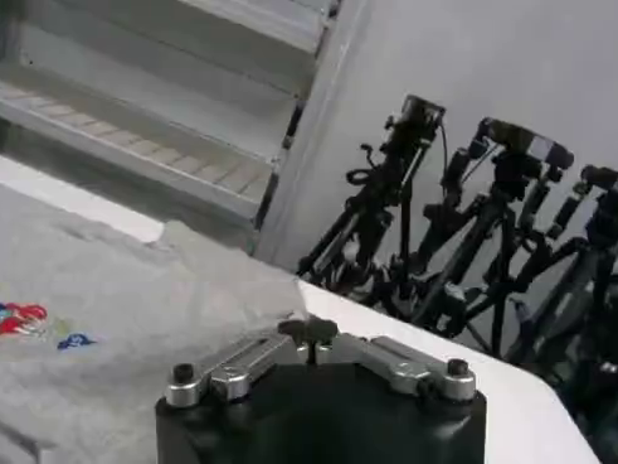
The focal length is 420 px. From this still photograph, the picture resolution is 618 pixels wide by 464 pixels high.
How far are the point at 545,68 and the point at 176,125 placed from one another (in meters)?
1.125

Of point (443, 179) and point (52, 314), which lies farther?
point (443, 179)

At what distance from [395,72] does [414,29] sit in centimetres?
12.8

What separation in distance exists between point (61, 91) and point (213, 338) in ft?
3.526

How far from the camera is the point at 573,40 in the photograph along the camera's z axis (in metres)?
1.251

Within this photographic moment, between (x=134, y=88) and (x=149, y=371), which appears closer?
(x=149, y=371)

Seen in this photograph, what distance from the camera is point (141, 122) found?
3.729 ft

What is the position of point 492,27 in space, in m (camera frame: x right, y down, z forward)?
(0.542, -0.602, 1.248)

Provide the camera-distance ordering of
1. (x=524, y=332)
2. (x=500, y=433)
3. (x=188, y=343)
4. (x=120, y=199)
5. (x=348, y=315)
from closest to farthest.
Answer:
(x=188, y=343) < (x=500, y=433) < (x=348, y=315) < (x=524, y=332) < (x=120, y=199)

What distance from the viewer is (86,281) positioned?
37.9 cm

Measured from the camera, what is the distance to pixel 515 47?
4.145 feet

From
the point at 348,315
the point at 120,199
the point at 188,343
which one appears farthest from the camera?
the point at 120,199

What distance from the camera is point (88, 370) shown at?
0.960 feet

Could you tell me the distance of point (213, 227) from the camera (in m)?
1.292

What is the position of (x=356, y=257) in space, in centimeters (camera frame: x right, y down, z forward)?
(10.8, 5.9, 95.3)

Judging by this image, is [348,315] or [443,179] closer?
[348,315]

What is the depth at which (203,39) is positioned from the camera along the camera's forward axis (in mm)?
1166

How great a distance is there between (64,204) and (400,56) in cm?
109.0

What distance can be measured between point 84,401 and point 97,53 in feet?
4.006

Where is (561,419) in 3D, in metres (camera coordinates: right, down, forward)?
(0.288, 0.213, 0.475)

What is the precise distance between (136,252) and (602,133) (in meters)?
1.465

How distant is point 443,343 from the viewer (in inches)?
20.82

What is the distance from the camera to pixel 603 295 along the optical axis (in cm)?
103.8
